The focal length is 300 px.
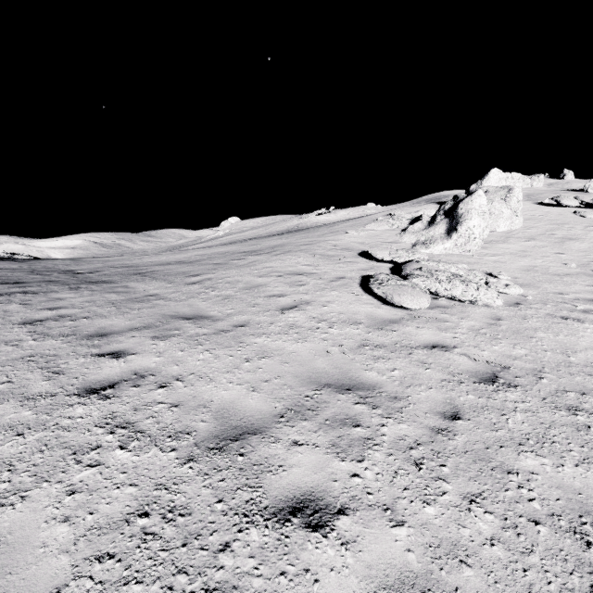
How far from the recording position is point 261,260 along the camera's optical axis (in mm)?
11859

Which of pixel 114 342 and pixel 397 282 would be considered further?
pixel 397 282

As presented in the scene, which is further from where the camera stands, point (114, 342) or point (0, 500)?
point (114, 342)

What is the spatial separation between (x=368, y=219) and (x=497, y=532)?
1897 cm

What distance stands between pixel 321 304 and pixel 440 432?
4.19m

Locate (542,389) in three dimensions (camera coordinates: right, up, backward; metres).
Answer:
(3.71, -1.40, -4.47)

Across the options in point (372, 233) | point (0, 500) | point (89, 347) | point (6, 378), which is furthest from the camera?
point (372, 233)

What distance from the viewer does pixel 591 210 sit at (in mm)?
16734

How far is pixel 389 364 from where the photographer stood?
4984mm

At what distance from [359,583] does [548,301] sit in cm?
884

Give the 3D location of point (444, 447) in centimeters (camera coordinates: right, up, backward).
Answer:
(166, -170, -334)

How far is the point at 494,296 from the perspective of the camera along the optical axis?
7.32 metres

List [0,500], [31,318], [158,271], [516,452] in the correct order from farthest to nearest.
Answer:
[158,271], [31,318], [516,452], [0,500]

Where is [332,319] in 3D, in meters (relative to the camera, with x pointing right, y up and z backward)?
(0.80, -0.51, -6.61)

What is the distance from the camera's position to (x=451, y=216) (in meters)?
12.8

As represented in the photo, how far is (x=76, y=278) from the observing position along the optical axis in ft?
40.1

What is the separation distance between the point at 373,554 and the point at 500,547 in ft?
3.44

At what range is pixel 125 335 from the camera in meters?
5.89

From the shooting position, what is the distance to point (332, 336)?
5910 millimetres

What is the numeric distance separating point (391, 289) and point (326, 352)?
2864 millimetres

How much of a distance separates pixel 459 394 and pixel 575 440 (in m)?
1.26

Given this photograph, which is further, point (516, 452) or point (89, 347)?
point (89, 347)

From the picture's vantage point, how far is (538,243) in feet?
43.4
